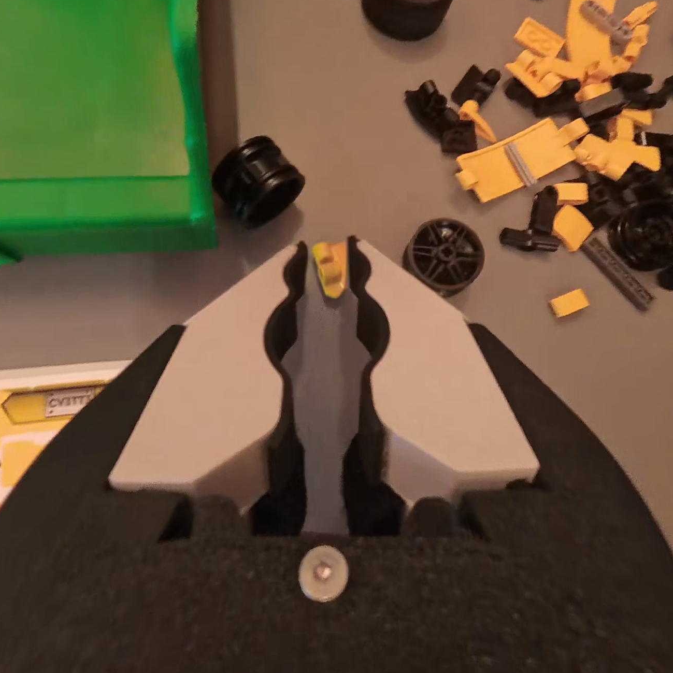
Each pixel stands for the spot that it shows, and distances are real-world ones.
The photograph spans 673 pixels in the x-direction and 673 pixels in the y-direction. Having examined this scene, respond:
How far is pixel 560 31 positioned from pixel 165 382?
0.262m

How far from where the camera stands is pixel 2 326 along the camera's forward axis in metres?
0.151

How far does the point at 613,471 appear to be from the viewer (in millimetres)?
69

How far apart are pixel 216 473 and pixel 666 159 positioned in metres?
0.247

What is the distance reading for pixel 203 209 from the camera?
0.111 metres

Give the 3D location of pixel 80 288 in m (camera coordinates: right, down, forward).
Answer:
(-0.098, -0.020, 0.157)

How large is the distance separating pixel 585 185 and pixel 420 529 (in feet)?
0.612

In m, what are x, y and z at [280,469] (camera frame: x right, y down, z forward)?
(-0.010, 0.023, 0.078)

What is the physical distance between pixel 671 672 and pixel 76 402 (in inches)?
6.49

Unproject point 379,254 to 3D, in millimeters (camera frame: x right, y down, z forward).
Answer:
(12, -25, 120)

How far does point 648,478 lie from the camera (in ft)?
0.595

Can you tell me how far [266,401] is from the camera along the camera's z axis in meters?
0.079

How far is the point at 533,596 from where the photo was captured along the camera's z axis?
0.172ft

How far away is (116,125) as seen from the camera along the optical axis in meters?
0.163

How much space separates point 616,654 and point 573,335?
6.25 inches

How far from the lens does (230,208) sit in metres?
0.152

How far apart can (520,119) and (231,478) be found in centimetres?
21.1

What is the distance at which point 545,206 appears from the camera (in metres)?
0.182
